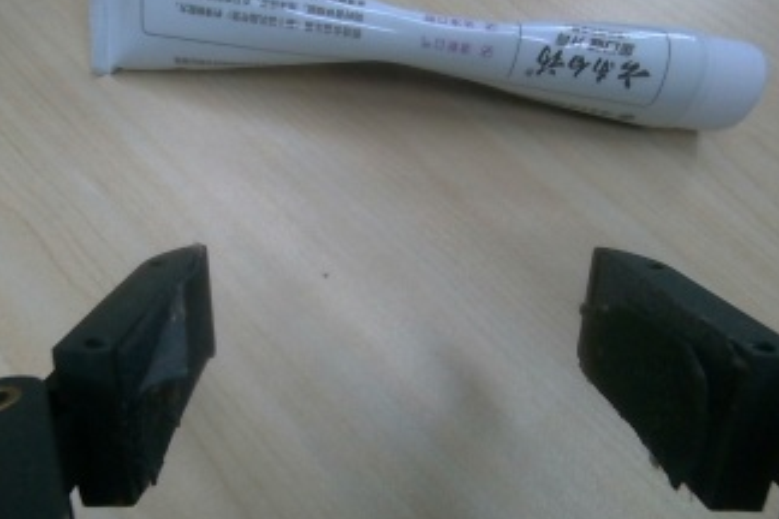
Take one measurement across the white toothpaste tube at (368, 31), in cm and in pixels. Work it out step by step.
Real size ≈ 20.1 cm
Opposite edges: (89, 5), (764, 70)
Apparent size = √((764 - 89)² + (70 - 5)²) = 678 px
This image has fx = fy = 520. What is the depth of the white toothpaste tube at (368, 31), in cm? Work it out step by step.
Depth = focal length × real size / apparent size = 520 × 20.1 / 678 = 15.4 cm
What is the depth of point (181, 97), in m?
0.161
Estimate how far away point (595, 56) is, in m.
0.147
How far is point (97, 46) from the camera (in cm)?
15.8
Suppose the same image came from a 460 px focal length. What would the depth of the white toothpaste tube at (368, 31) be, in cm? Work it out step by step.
Depth = focal length × real size / apparent size = 460 × 20.1 / 678 = 13.6 cm
